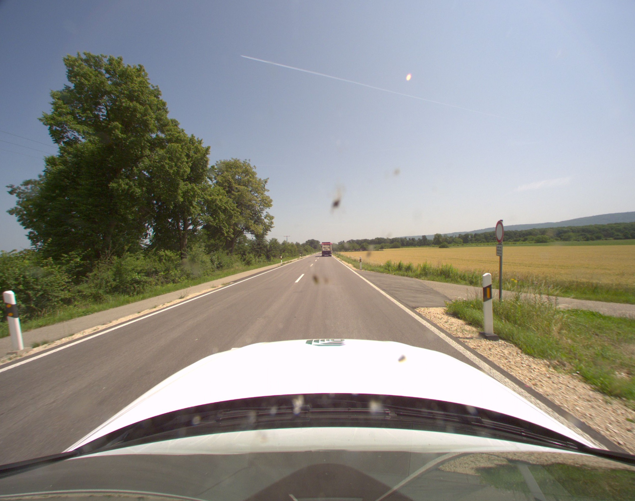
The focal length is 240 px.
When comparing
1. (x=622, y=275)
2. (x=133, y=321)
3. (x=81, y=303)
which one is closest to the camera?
(x=133, y=321)

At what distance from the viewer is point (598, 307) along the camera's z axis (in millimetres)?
8542

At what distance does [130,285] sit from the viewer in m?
11.5

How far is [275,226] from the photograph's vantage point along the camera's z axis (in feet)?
120

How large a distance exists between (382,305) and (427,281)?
6890 mm

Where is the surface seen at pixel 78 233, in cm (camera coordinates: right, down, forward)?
(-1430, -90, 1393)

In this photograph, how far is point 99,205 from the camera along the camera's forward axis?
47.4 feet

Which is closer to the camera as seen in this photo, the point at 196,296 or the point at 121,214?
the point at 196,296

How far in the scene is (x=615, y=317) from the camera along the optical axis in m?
6.85

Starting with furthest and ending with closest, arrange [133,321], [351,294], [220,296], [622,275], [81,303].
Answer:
[622,275] → [81,303] → [220,296] → [351,294] → [133,321]

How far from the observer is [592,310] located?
7.18 metres

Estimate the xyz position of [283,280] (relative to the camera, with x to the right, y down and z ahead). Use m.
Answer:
(-2.03, 1.67, 12.70)

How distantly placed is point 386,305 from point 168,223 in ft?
77.4

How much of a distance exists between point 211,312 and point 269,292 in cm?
268

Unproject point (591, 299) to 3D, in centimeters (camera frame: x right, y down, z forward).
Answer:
(1104, 206, 973)

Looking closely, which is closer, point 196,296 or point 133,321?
point 133,321

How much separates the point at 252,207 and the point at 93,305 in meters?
28.2

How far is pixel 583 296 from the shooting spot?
10.0m

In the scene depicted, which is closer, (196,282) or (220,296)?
(220,296)

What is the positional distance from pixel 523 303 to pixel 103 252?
20.7 m

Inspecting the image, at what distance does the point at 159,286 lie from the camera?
44.0ft

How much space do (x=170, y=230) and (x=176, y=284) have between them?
419 inches

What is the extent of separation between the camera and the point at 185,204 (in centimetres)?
2071
